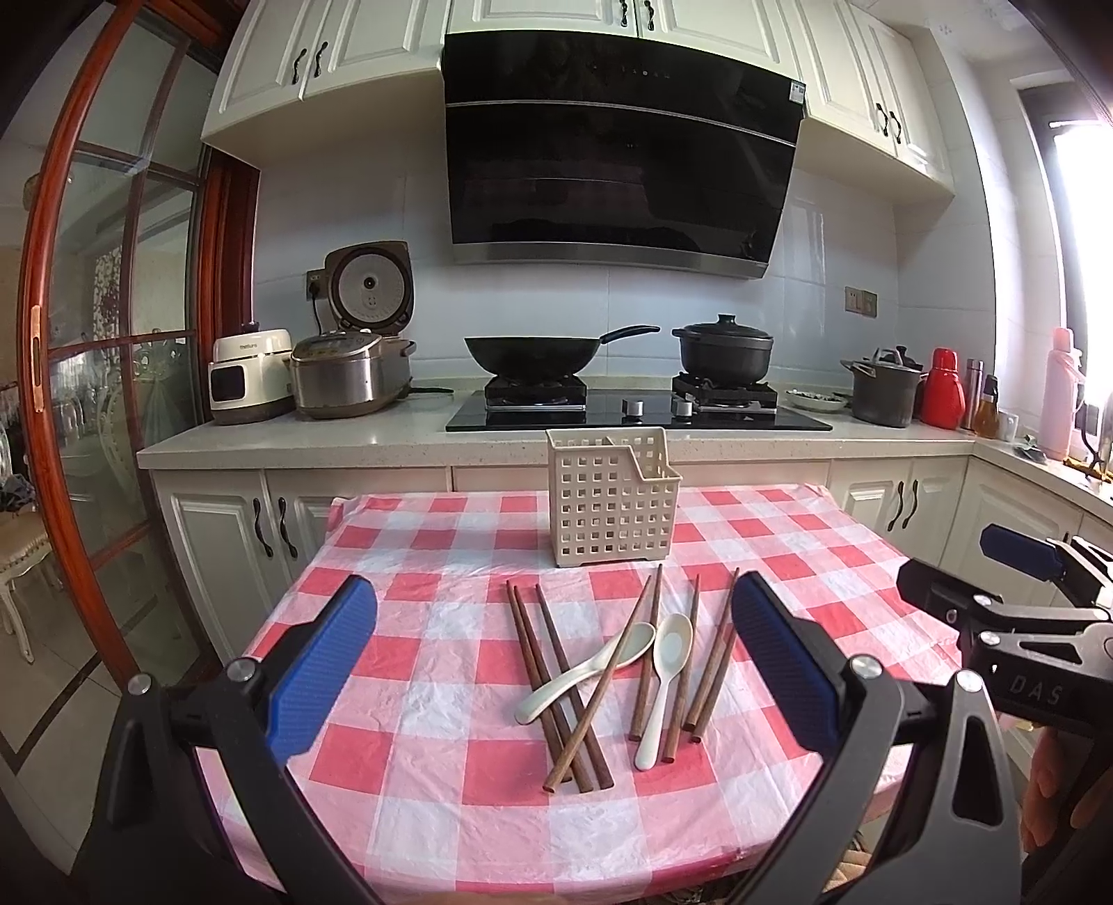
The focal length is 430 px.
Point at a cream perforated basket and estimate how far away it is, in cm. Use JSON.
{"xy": [612, 482], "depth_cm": 47.0}
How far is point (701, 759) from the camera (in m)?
0.237
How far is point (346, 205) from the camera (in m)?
1.056
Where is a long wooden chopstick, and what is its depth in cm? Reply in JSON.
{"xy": [604, 777], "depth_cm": 22.6}
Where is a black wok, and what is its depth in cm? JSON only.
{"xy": [527, 359], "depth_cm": 86.9}
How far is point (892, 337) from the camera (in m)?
1.277
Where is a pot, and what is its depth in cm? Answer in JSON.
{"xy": [728, 353], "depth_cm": 88.8}
